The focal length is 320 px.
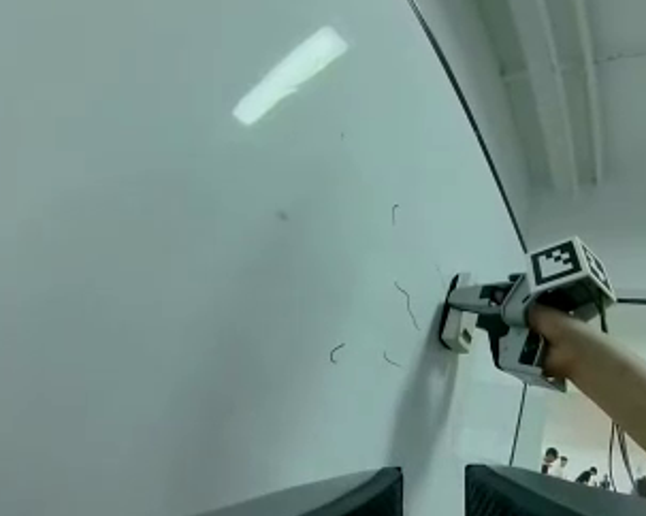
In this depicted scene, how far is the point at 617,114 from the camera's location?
5.286ft

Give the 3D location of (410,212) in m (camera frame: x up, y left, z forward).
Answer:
(0.057, -0.101, 0.376)

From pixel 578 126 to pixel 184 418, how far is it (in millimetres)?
2747

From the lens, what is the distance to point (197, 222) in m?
0.217

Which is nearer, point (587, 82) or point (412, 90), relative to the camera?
point (412, 90)

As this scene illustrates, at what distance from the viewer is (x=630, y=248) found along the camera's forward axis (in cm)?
161.8

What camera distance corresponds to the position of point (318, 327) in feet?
0.892

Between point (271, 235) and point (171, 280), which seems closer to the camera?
point (171, 280)

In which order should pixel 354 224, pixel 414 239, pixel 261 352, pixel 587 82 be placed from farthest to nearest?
pixel 587 82, pixel 414 239, pixel 354 224, pixel 261 352

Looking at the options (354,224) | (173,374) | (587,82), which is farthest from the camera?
(587,82)

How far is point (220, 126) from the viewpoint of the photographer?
0.232 m

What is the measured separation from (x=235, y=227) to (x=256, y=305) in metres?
0.057

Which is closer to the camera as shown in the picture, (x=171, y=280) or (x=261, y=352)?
(x=171, y=280)

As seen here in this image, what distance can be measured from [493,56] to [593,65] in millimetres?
674

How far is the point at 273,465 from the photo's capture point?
22.4cm

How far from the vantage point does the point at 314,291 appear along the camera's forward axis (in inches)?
10.75

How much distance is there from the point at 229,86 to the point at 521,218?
8.204 feet

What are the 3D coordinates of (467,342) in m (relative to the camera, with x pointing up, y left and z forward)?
(-0.113, -0.194, 0.395)

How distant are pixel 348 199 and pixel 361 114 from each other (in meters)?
0.098

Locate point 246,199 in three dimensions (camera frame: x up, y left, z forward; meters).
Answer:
(0.042, 0.055, 0.242)

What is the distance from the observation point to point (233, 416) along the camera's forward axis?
212 mm

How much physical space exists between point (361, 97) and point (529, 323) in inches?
11.80

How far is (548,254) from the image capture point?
0.291 meters
